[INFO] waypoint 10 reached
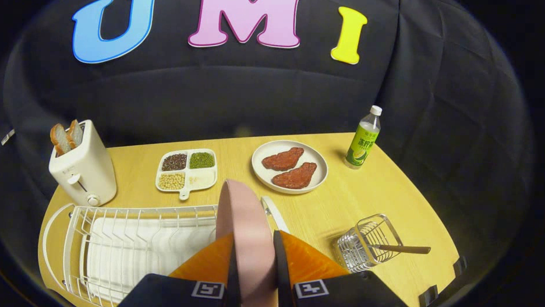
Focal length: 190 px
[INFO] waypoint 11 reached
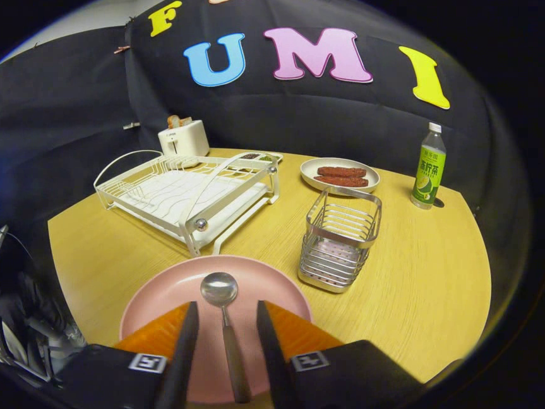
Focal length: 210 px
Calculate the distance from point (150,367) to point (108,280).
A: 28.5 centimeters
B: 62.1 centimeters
A
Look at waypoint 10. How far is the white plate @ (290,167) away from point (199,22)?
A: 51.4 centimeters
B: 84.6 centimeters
A
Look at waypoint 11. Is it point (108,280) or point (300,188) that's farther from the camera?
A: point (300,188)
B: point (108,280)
A
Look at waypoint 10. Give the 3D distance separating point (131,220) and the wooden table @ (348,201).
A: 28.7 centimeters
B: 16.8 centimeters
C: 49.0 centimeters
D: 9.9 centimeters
C
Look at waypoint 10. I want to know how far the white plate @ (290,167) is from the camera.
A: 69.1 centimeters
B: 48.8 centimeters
B
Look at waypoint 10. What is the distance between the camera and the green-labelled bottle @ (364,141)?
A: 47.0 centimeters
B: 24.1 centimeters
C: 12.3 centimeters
A
